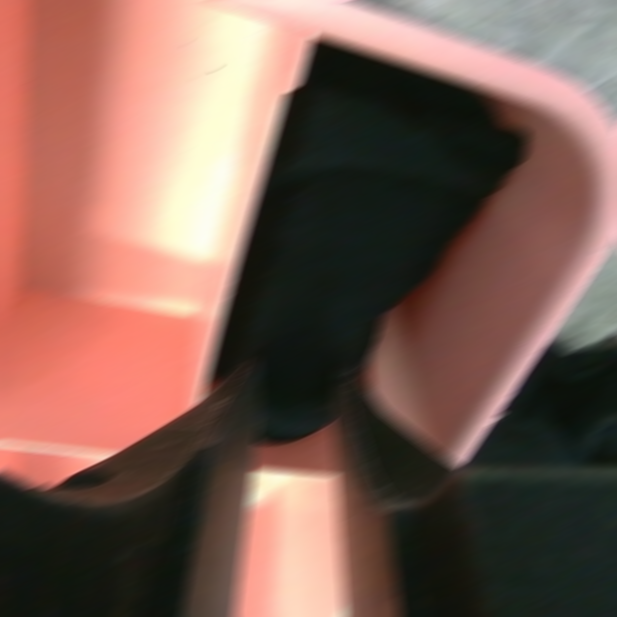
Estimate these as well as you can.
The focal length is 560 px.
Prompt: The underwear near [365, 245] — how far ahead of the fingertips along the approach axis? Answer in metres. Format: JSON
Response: {"result_m": 0.014}

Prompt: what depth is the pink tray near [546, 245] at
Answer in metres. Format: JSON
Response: {"result_m": 0.115}

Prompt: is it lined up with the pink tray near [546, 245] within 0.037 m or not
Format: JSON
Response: {"result": false}

